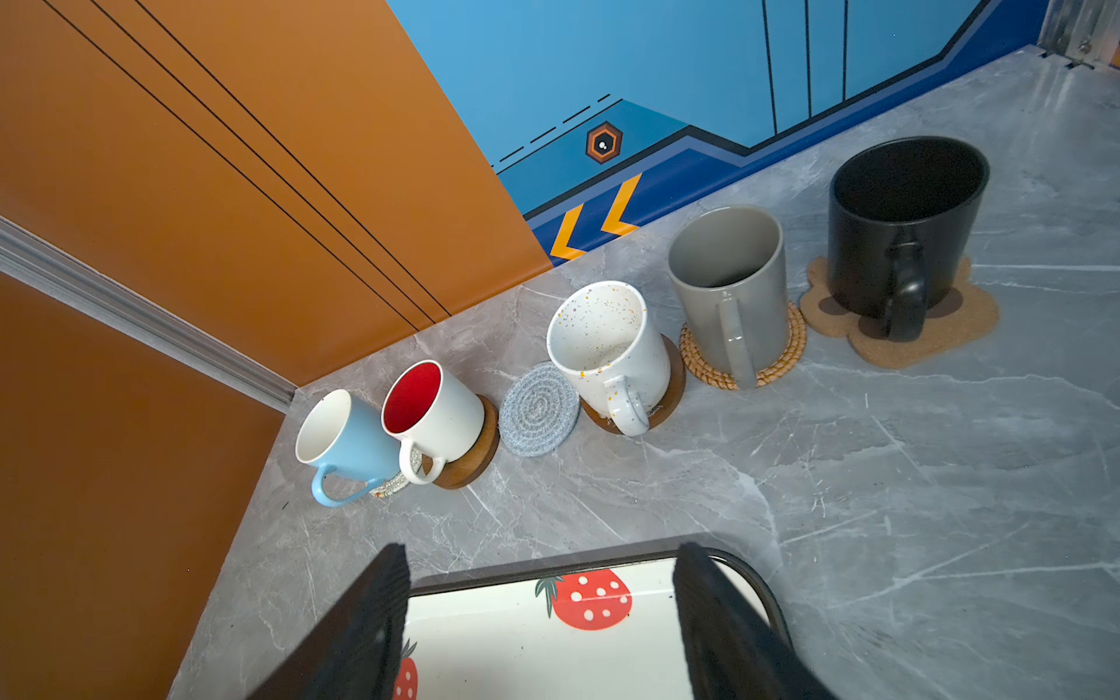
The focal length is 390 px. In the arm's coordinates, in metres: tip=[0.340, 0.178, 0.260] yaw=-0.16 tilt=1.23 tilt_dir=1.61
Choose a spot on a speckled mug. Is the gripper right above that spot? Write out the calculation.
Speckled mug: at (604, 343)
Going straight down, the gripper lands at: (730, 646)
Gap right in the picture ≈ -0.046 m
Gap up in the picture ≈ 0.234 m
Picture right, in the arm's axes = (cos(yaw), sin(yaw)) = (cos(-0.16), sin(-0.16)) = (0.987, -0.159)
Picture up, in the arm's axes = (-sin(yaw), cos(yaw)) = (0.159, 0.987)
Move = gap right · picture right + gap up · picture up = -0.046 · (0.987, -0.159) + 0.234 · (0.159, 0.987) = (-0.008, 0.238) m
Goal = tip + move = (0.340, 0.178) + (-0.008, 0.238) = (0.332, 0.416) m
Distance to move = √((-0.008)² + 0.238²) = 0.238 m
Lined up (within 0.02 m)? 0.238 ≥ 0.02, so no
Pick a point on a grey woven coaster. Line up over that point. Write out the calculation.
Grey woven coaster: at (538, 414)
Going straight down, the gripper lands at: (730, 646)
Gap right in the picture ≈ -0.142 m
Gap up in the picture ≈ 0.201 m
Picture right, in the arm's axes = (cos(yaw), sin(yaw)) = (cos(-0.16), sin(-0.16)) = (0.987, -0.159)
Picture up, in the arm's axes = (-sin(yaw), cos(yaw)) = (0.159, 0.987)
Move = gap right · picture right + gap up · picture up = -0.142 · (0.987, -0.159) + 0.201 · (0.159, 0.987) = (-0.108, 0.221) m
Goal = tip + move = (0.340, 0.178) + (-0.108, 0.221) = (0.232, 0.399) m
Distance to move = √((-0.108)² + 0.221²) = 0.246 m
Lined up before moving (within 0.02 m)? 0.246 ≥ 0.02, so no
